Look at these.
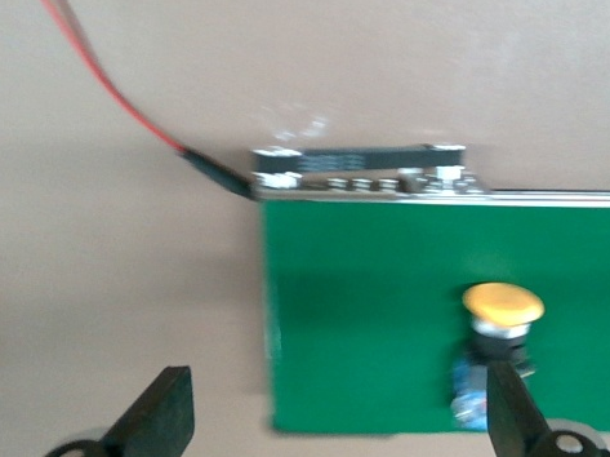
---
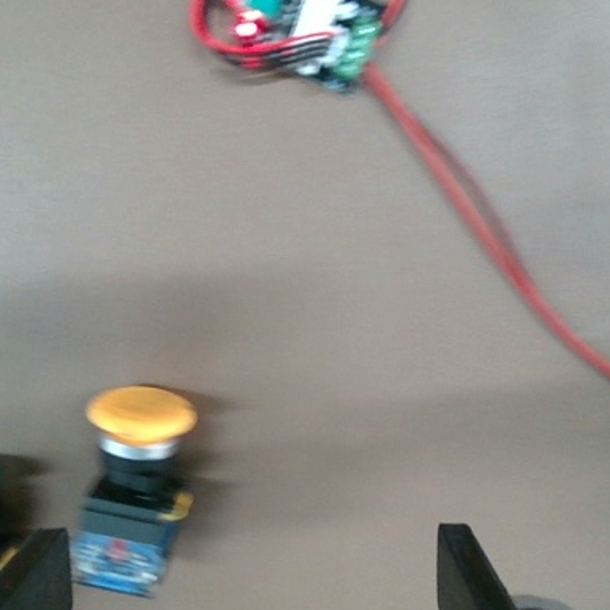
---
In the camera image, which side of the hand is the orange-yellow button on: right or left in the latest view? left
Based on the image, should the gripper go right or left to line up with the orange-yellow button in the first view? right
